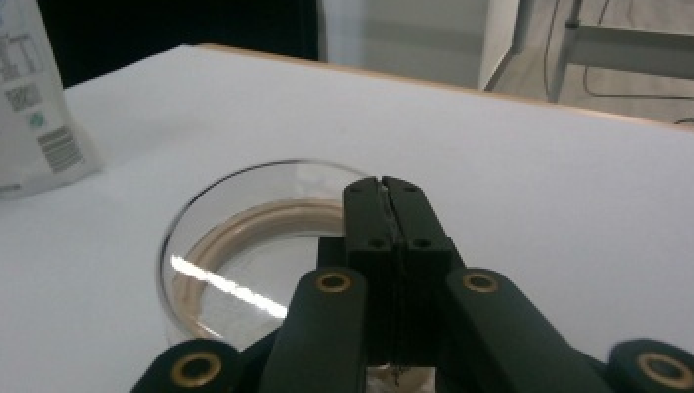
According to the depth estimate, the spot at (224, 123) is 418 millimetres from the camera.
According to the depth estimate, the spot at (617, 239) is 272 millimetres from the camera.
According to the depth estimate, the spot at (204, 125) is 417 millimetres from the camera.
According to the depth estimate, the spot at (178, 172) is 350 millimetres from the camera.
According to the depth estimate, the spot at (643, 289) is 241 millimetres from the camera.
